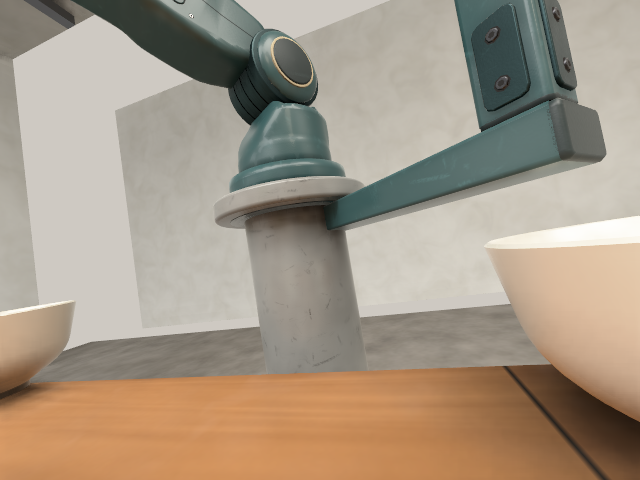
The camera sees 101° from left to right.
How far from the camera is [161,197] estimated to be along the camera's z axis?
4.813 meters

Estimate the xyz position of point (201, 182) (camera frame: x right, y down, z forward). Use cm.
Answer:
(-204.4, -99.2, 458.0)

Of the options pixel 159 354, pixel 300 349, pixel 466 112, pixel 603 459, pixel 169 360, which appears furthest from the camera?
pixel 466 112

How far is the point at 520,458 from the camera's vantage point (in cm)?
7.6

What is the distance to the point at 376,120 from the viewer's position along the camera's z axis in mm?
3780

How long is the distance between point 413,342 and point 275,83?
2309 millimetres

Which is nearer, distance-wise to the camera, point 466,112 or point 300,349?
point 300,349

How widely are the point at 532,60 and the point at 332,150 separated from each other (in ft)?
13.243

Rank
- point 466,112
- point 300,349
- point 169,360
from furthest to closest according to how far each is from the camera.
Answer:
point 466,112, point 169,360, point 300,349

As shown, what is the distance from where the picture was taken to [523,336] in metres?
1.966

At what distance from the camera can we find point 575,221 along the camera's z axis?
314.6cm

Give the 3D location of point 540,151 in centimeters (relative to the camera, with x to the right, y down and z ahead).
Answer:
(9.4, -3.8, 11.3)

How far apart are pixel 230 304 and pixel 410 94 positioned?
4.183 meters

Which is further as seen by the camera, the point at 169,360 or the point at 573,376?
the point at 169,360

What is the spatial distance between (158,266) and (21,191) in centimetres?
201.6

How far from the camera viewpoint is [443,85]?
11.625ft

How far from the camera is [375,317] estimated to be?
3121 mm

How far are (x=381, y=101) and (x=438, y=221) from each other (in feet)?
6.131

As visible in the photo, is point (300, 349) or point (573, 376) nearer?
point (573, 376)

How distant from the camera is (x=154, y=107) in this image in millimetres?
4866

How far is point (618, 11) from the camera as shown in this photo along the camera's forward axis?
304.5 centimetres

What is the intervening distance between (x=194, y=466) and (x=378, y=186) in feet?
0.602

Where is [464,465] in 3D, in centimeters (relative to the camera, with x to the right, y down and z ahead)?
(4.2, 6.5, 7.7)
